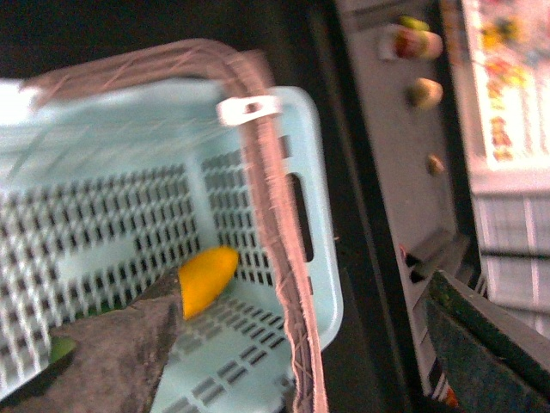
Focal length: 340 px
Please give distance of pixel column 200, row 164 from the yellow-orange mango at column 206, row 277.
Around 0.143m
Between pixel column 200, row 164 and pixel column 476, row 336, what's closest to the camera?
Pixel column 476, row 336
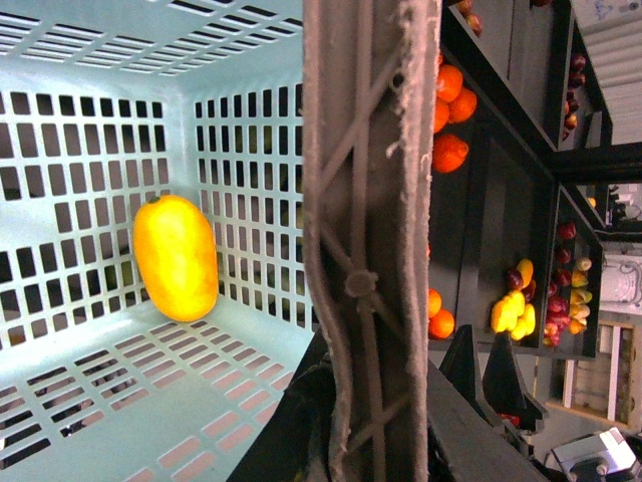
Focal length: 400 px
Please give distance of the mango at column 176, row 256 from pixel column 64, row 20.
Around 0.162m
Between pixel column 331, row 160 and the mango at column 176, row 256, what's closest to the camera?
Pixel column 331, row 160
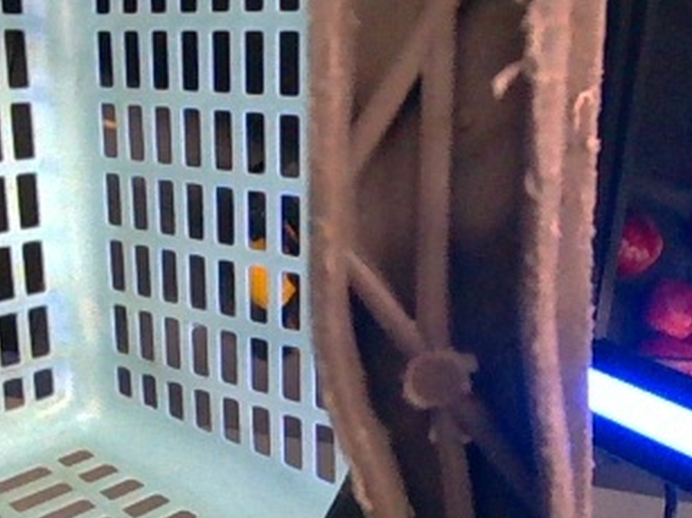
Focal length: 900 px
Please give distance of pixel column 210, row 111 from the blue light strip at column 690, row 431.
Around 0.218m
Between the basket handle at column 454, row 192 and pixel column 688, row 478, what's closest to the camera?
The basket handle at column 454, row 192
